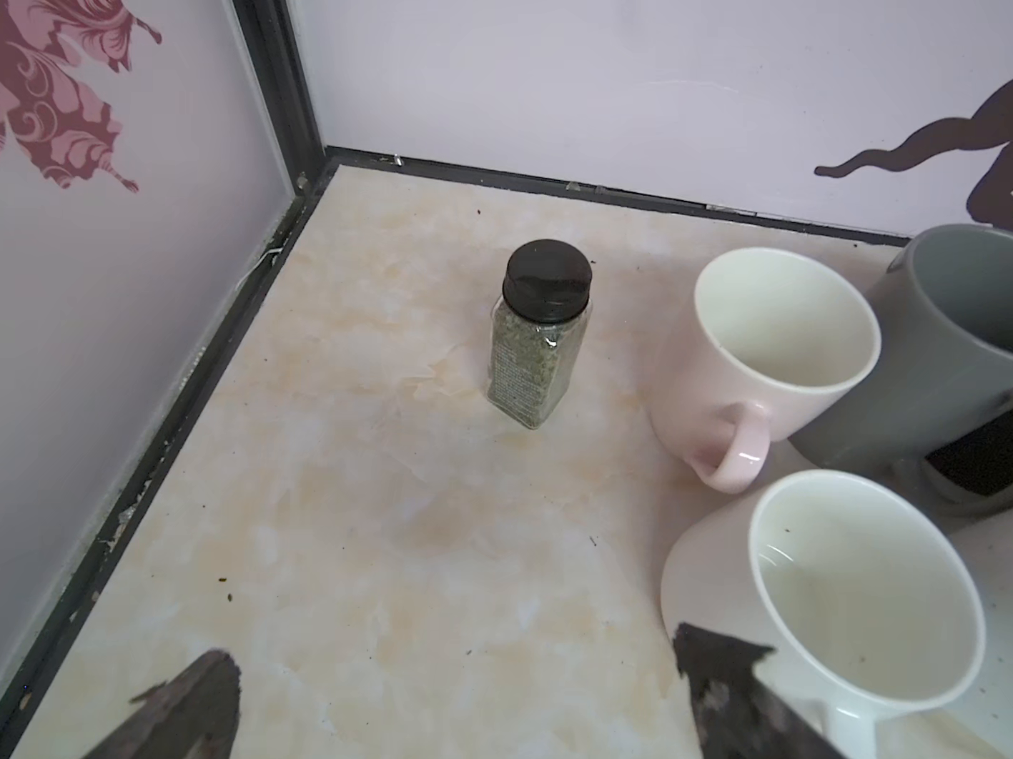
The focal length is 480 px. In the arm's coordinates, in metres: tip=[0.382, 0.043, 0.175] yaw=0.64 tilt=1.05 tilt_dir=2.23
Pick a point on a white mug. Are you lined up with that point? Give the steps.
White mug: pixel (863, 594)
Spot straight below the gripper: (464, 722)
Gap right in the image ≈ 0.189 m
Gap up in the image ≈ 0.044 m
Image right, in the arm's axes = (cos(yaw), sin(yaw)) = (cos(0.64), sin(0.64)) = (0.802, 0.597)
Image up, in the arm's axes = (-sin(yaw), cos(yaw)) = (-0.597, 0.802)
Move = gap right · image right + gap up · image up = 0.189 · (0.802, 0.597) + 0.044 · (-0.597, 0.802) = (0.125, 0.148) m
Target = tip + move = (0.382, 0.043) + (0.125, 0.148) = (0.507, 0.191) m
Distance to move = √(0.125² + 0.148²) = 0.194 m
Lined up (within 0.02 m)? 0.194 ≥ 0.02, so no
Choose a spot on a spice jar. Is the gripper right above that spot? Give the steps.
Spice jar: pixel (540, 349)
Spot straight below the gripper: (464, 722)
Gap right in the image ≈ 0.042 m
Gap up in the image ≈ 0.148 m
Image right, in the arm's axes = (cos(yaw), sin(yaw)) = (cos(0.64), sin(0.64)) = (0.802, 0.597)
Image up, in the arm's axes = (-sin(yaw), cos(yaw)) = (-0.597, 0.802)
Move = gap right · image right + gap up · image up = 0.042 · (0.802, 0.597) + 0.148 · (-0.597, 0.802) = (-0.055, 0.144) m
Target = tip + move = (0.382, 0.043) + (-0.055, 0.144) = (0.327, 0.187) m
Distance to move = √((-0.055)² + 0.144²) = 0.154 m
Lined up (within 0.02 m)? 0.154 ≥ 0.02, so no
